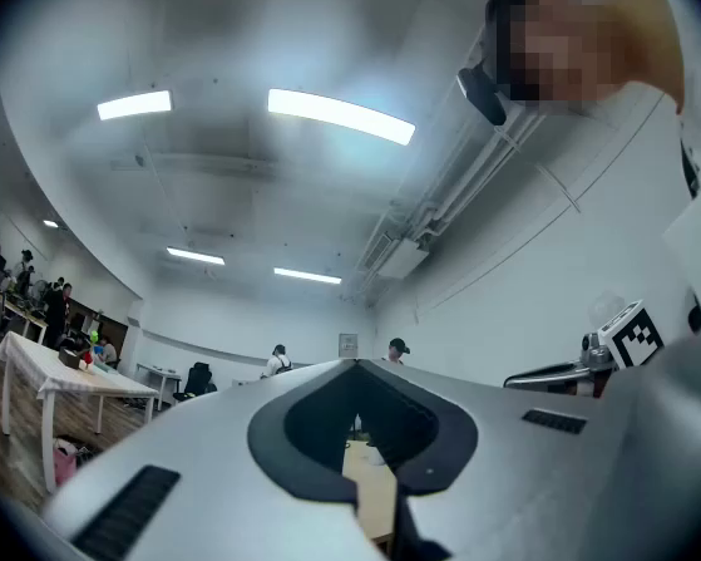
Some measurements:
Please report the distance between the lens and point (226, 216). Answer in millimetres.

Approximately 2954 millimetres.

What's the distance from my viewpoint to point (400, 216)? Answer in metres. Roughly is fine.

Approximately 2.64 metres.

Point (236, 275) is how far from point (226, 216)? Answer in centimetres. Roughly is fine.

Approximately 177 centimetres.

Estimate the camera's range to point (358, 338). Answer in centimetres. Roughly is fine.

Approximately 471 centimetres.

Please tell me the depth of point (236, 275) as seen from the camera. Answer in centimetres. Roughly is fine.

Approximately 429 centimetres.

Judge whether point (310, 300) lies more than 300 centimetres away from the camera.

Yes.

